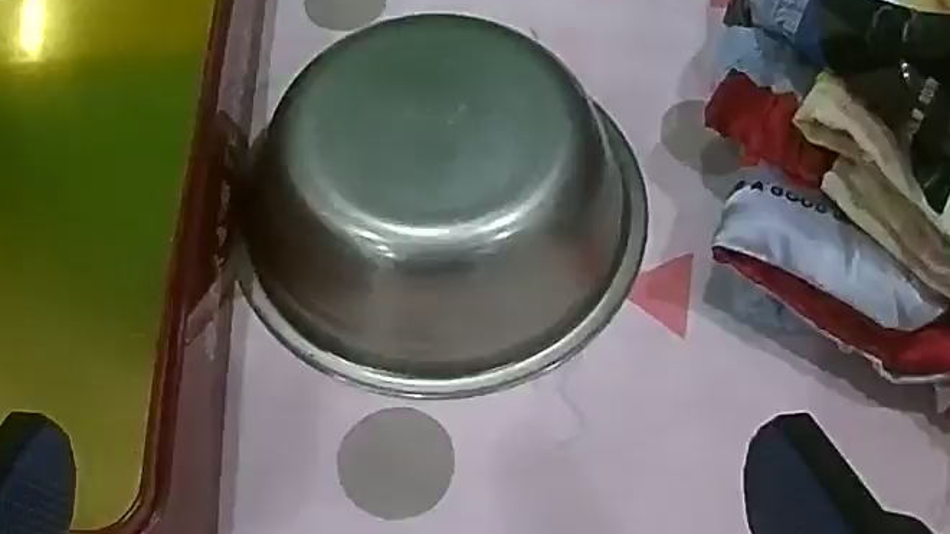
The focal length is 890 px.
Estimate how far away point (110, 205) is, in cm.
28.1
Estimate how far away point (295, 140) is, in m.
0.245
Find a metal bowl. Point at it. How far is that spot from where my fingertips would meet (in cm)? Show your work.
Where the fingertips would meet: pixel (408, 406), depth ≈ 13.1 cm
Metal bowl: pixel (442, 228), depth ≈ 22.7 cm
Ahead = object depth - fingertip depth = 22.7 - 13.1 = 9.6 cm
Right of the fingertips ≈ 0.9 cm
Down from the fingertips ≈ -2.1 cm
Distance = √(ahead² + right² + down²) = √(9.6² + 0.9² + (-2.1)²) = 9.9 cm
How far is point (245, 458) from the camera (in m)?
0.232
